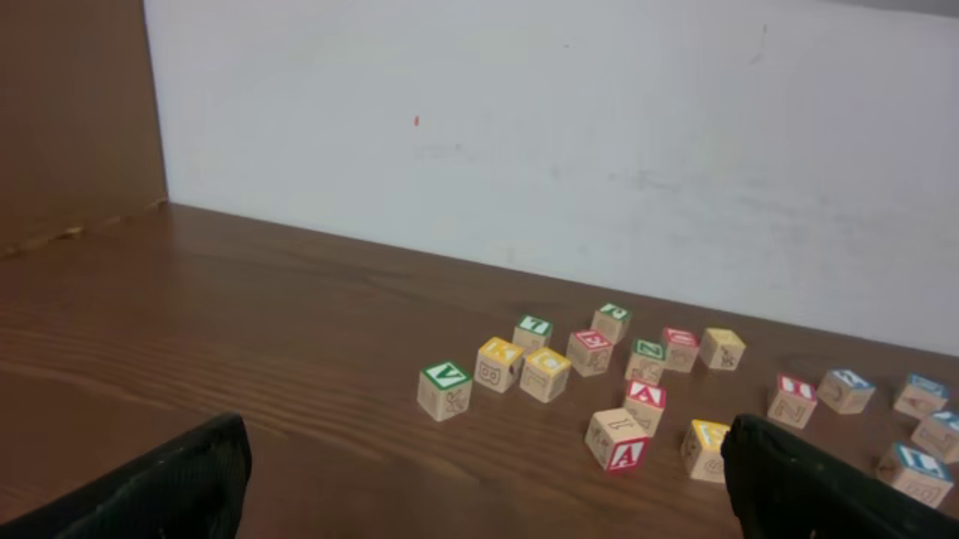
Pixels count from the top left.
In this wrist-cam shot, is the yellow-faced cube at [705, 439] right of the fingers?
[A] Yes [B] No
A

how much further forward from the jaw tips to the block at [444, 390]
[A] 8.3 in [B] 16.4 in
A

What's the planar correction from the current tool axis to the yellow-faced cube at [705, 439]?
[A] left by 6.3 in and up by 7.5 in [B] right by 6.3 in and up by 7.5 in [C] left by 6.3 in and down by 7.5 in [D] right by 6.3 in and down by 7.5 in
D

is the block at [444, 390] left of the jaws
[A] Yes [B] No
A

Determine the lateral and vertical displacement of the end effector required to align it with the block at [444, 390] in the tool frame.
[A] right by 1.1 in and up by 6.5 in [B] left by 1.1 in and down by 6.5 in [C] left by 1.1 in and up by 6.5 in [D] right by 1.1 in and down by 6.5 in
B

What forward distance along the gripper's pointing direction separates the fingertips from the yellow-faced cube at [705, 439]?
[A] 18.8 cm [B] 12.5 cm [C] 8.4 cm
A

